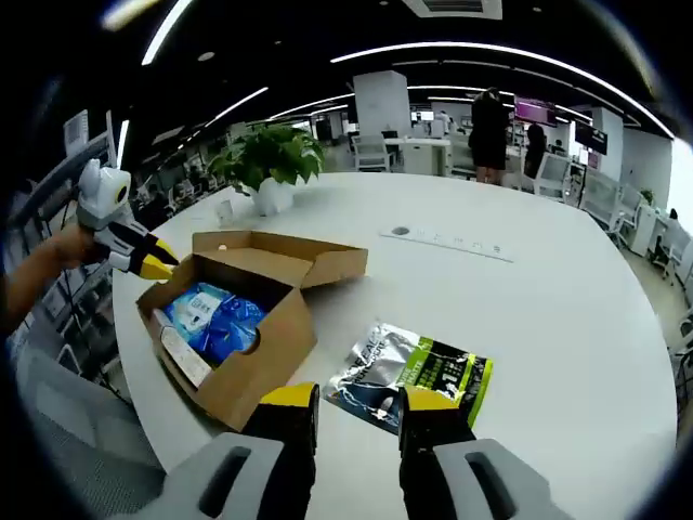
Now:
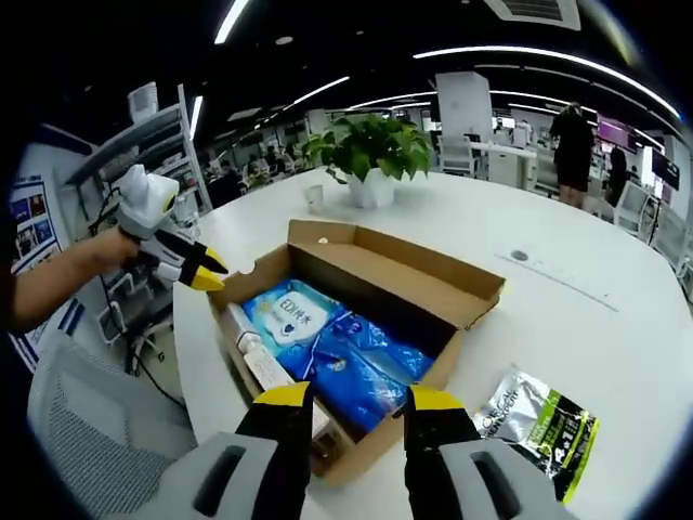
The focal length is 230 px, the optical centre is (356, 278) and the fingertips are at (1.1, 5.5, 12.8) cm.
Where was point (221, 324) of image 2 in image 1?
[149, 328]
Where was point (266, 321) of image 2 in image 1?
[182, 319]
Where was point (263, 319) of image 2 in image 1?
[180, 318]
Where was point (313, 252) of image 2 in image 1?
[211, 257]
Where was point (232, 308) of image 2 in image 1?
[155, 312]
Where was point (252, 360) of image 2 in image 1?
[167, 341]
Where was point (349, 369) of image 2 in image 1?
[230, 336]
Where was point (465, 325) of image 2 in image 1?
[299, 284]
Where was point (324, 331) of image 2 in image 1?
[216, 313]
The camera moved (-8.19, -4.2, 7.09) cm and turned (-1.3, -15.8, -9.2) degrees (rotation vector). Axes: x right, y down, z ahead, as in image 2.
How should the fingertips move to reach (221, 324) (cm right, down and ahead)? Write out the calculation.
Same point in image 1: (149, 328)
Lens distortion: too large to triangulate
Depth ≈ 25.7 cm
Right of the camera ≈ -17.6 cm
Down from the camera ≈ 5.9 cm
From the fingertips = (right, down, depth) - fingertips = (-17.6, 5.9, 25.7) - (1.1, 5.5, 12.8) = (-18.7, 0.4, 12.9) cm
Between the fingers? no
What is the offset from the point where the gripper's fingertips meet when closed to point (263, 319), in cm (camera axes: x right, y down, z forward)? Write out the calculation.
Same point in image 1: (180, 318)
Lens distortion: significant, but it mostly cancels in the depth
Corrected for the turn = (180, 318) rotated by (1.3, 15.8, 9.2) degrees = (262, 287)
Disparity in y = 287 - 319 = -32 px
Pixels from centre = 287 - 278 = 9 px
Depth = (focal length × move down - pixels from centre × move ahead) / disparity = (230 × (-4.2) - 9 × 7.09) / (-32) = (-966 - 63.81) / (-32) = -1029.81 / (-32) = 32.2 cm
Right of the camera ≈ -14.0 cm
Down from the camera ≈ 6.0 cm
From the fingertips = (right, down, depth) - fingertips = (-14.0, 6.0, 32.2) - (1.1, 5.5, 12.8) = (-15.1, 0.5, 19.4) cm
Between the fingers? no
